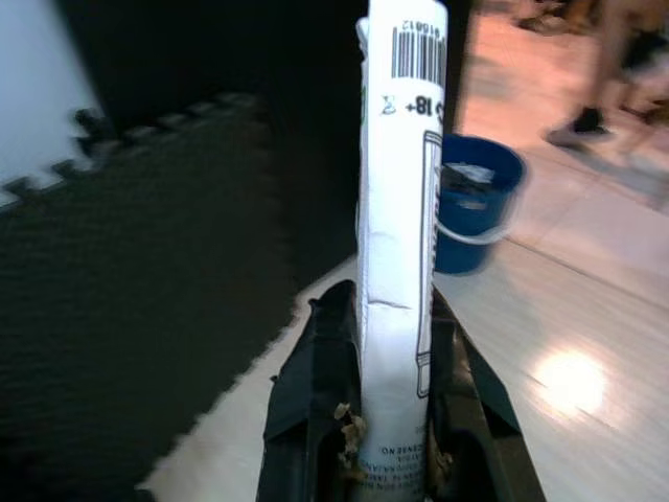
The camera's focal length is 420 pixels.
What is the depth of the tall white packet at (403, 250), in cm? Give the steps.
Real size ≈ 1.2 cm
Edges: (359, 250), (434, 251)
Apparent size = √((434 − 359)² + (251 − 250)²) = 75 px
Depth = focal length × real size / apparent size = 420 × 1.2 / 75 = 6.7 cm
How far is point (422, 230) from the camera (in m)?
0.066
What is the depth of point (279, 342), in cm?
99.2
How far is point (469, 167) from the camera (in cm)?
111.9
